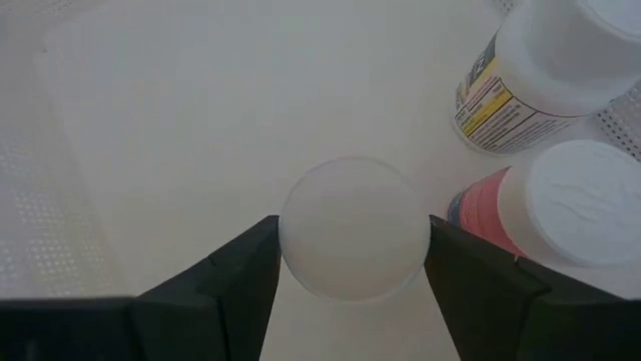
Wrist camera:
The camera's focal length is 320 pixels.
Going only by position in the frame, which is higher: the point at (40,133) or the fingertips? the point at (40,133)
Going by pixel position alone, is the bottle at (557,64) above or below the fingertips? above
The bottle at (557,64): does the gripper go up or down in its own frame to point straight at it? up
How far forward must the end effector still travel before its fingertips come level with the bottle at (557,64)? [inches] 0.7
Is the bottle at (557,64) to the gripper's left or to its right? right
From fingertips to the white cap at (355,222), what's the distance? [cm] 1.5
